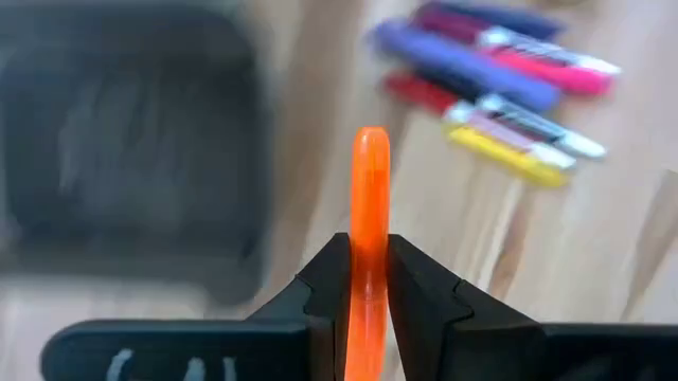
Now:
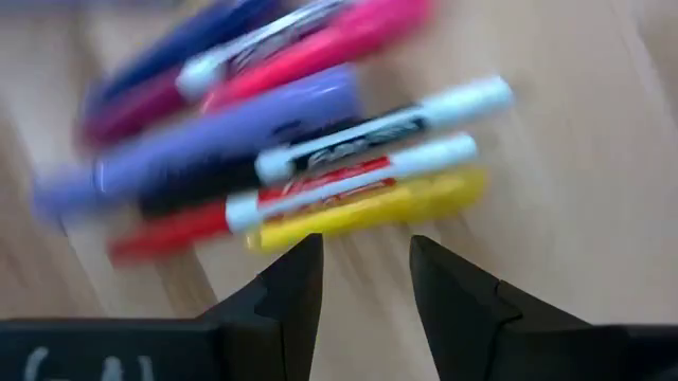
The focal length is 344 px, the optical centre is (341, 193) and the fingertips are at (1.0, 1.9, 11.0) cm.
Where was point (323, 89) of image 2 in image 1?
[536, 90]
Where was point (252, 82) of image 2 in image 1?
[507, 63]
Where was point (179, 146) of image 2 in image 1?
[457, 59]
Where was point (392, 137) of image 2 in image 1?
[543, 133]
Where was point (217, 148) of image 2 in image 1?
[477, 77]
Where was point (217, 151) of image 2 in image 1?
[474, 77]
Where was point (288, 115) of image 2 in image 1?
[517, 88]
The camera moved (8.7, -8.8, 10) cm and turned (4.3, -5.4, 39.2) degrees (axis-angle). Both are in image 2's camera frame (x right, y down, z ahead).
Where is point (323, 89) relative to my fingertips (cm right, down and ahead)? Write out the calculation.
In image 1: (536, 90)
Lens distortion: small
With the camera's turn undone = (536, 90) rotated by (-4.3, 5.4, -39.2) degrees = (467, 1)
Parallax in x = 467 - 323 = 144 px
Pixels from centre = 467 - 341 = 126 px
Depth = (focal length · move right - pixels from centre · move ahead) / parallax = (344 · 8.7 - 126 · 10) / 144 = (2992.8 - 1260) / 144 = 1732.8 / 144 = 12.0 cm
Right of the camera = (x - centre x) · depth / focal length = (323 - 341) · 12.0 / 344 = -0.6 cm
Down from the camera = (y - centre y) · depth / focal length = (89 - 193) · 12.0 / 344 = -3.6 cm
Offset = (right, down, depth) - fingertips = (-0.6, -3.6, 12.0) - (1.0, 1.9, 11.0) = (-1.6, -5.5, 1.0) cm
Would closing now pinch that exact spot? no
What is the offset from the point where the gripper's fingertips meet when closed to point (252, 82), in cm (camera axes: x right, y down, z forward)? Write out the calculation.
In image 1: (507, 63)
Lens distortion: small
With the camera's turn undone = (507, 63) rotated by (-4.3, 5.4, -39.2) degrees = (426, 1)
Parallax in x = 426 - 252 = 174 px
Pixels from centre = 426 - 341 = 85 px
Depth = (focal length · move right - pixels from centre · move ahead) / parallax = (344 · 8.7 - 85 · 10) / 174 = (2992.8 - 850) / 174 = 2142.8 / 174 = 12.3 cm
Right of the camera = (x - centre x) · depth / focal length = (252 - 341) · 12.3 / 344 = -3.2 cm
Down from the camera = (y - centre y) · depth / focal length = (82 - 193) · 12.3 / 344 = -4.0 cm
Offset = (right, down, depth) - fingertips = (-3.2, -4.0, 12.3) - (1.0, 1.9, 11.0) = (-4.2, -5.9, 1.3) cm
Would closing now pinch that exact spot? no
